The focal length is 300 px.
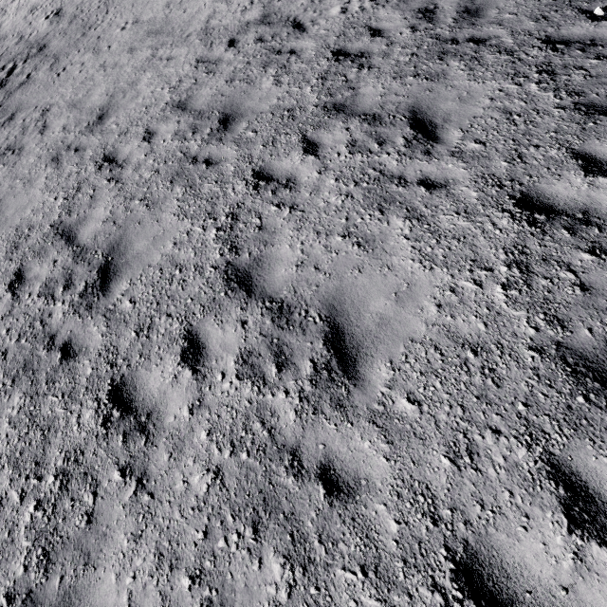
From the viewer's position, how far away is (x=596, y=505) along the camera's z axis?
244 centimetres

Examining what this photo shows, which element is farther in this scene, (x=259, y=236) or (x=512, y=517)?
(x=259, y=236)

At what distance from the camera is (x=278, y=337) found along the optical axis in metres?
3.78

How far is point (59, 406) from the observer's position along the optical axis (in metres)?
3.97

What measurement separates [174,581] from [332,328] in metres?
2.87

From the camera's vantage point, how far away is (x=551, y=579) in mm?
2295

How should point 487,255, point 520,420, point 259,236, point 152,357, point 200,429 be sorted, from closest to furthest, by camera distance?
1. point 520,420
2. point 200,429
3. point 487,255
4. point 152,357
5. point 259,236

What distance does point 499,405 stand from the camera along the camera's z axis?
9.58 feet

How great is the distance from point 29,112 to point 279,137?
9.08 m

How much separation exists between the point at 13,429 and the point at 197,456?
2.72m

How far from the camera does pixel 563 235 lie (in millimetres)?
3629

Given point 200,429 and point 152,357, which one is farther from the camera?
point 152,357

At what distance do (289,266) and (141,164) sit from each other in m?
4.60

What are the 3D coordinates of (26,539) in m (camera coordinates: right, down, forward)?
(-2.97, 2.53, 3.25)

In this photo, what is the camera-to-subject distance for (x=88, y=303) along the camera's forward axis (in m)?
4.78

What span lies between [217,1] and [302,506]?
14.7 meters

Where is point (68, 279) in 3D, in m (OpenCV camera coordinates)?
(-3.99, -0.41, 5.16)

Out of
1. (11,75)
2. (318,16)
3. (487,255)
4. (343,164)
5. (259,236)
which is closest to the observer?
(487,255)

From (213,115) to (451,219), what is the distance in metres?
5.79

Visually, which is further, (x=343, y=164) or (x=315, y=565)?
(x=343, y=164)

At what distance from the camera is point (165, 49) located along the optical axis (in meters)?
9.42

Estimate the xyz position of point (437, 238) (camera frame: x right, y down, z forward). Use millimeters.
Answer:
(1765, -855, 3992)

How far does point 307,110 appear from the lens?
20.1 ft
